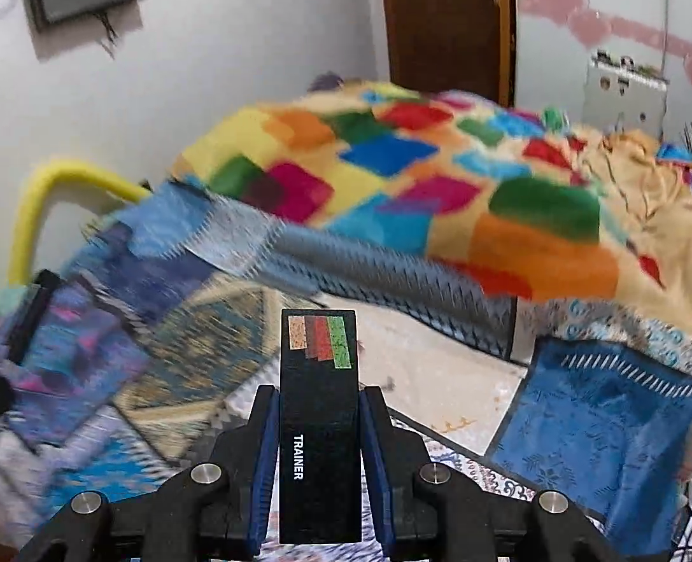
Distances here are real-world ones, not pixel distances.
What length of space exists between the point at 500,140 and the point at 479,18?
1.908 meters

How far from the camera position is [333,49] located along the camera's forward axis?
206.0 cm

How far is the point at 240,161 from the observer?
2.247 ft

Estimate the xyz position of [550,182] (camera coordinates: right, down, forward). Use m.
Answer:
(0.276, -0.134, 0.466)

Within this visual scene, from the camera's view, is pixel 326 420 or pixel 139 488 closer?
pixel 326 420

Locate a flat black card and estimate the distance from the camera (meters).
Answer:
(319, 429), 0.109 meters

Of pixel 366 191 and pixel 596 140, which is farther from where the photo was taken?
pixel 596 140

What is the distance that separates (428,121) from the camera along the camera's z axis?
807 mm

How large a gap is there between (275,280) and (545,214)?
39.4cm

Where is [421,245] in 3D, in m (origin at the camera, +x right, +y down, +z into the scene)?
(0.091, -0.042, 0.466)

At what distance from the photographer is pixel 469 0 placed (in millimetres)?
1952

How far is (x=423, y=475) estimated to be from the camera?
75mm

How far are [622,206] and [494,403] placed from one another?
0.571 metres

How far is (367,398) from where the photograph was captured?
0.364 feet

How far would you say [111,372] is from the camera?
15.24 inches

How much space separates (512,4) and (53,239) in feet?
7.027

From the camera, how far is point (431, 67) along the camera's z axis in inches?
94.42

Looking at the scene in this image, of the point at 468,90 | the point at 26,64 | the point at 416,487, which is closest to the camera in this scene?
the point at 416,487
